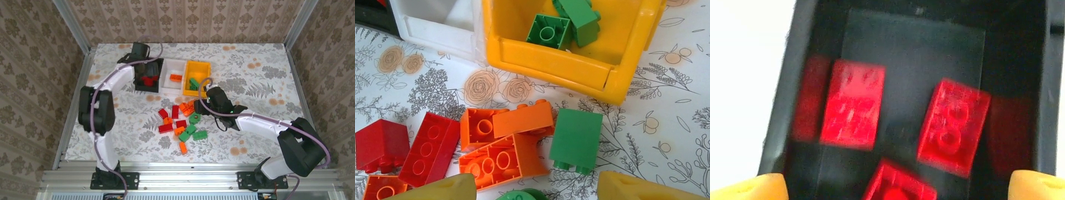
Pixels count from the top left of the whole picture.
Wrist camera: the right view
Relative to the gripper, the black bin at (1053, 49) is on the right.
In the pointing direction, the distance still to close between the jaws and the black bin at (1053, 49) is 4.9 centimeters.
